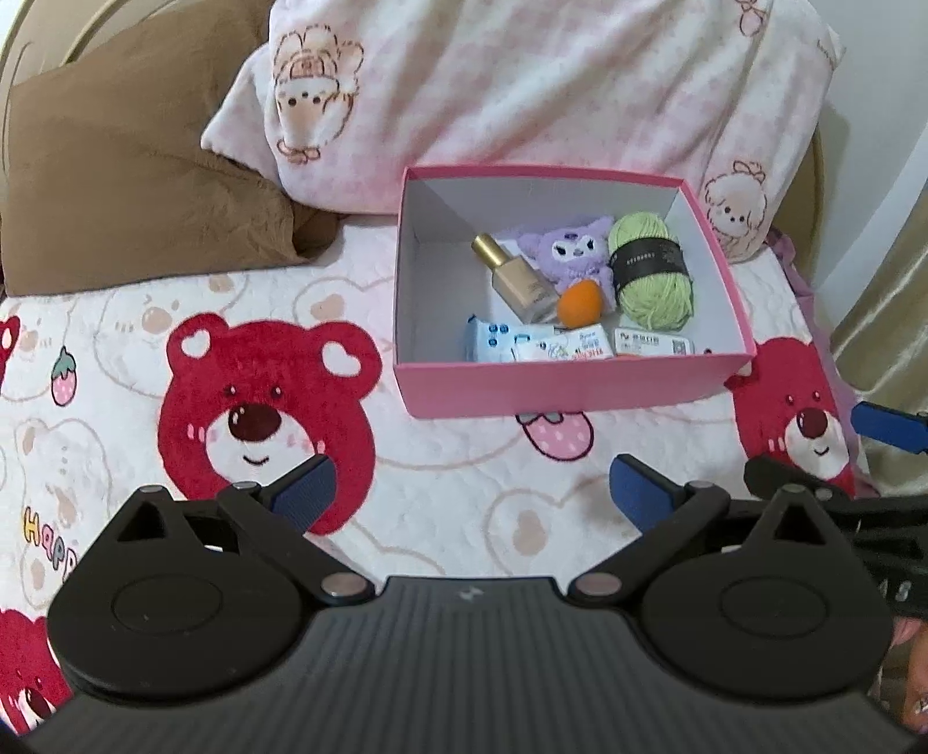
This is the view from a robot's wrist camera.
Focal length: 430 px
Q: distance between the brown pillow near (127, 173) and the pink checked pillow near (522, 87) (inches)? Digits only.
17.9
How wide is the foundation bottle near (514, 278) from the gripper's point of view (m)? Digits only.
0.042
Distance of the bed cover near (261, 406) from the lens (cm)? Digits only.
37.4
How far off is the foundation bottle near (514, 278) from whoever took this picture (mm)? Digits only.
403
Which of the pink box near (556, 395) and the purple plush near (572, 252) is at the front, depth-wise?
pink box
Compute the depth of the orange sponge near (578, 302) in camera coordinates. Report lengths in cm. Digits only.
37.7
